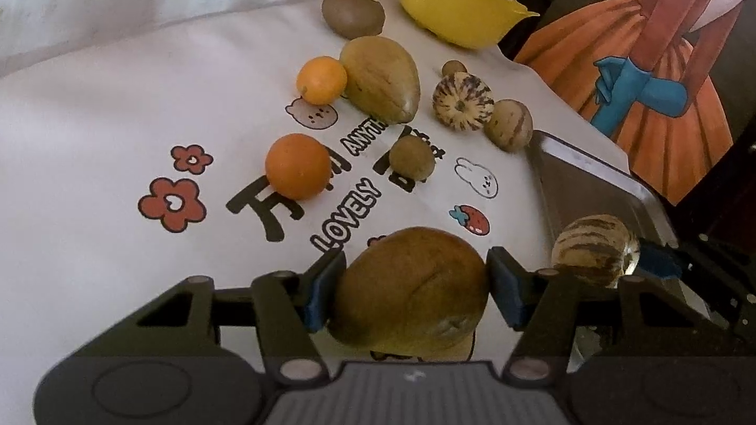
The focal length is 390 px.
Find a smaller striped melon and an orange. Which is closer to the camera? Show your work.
Smaller striped melon: at (463, 101), depth ≈ 31.9 cm
Orange: at (299, 173), depth ≈ 18.0 cm
Depths: 18.0 < 31.9
Closer to the camera: orange
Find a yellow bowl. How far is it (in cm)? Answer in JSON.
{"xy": [469, 16], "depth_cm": 48.2}
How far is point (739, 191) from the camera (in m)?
0.79
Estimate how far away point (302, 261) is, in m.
0.17
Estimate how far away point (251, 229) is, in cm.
16.4
